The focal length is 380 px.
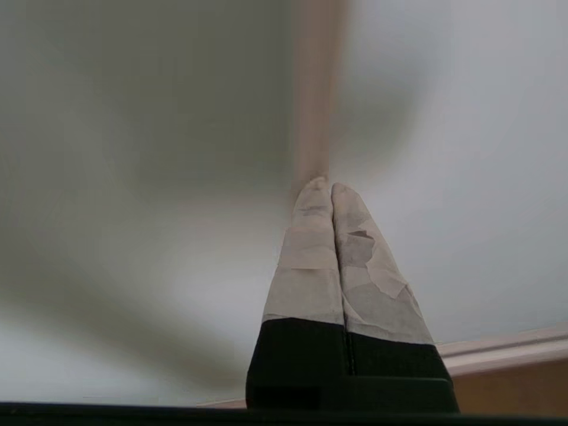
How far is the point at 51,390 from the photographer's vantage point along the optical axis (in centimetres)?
39.0

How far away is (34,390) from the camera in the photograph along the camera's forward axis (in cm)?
37.9

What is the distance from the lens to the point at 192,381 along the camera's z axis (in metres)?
0.454

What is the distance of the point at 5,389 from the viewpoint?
0.359 meters

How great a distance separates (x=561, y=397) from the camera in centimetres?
81.3

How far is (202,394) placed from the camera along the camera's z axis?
52.6 cm
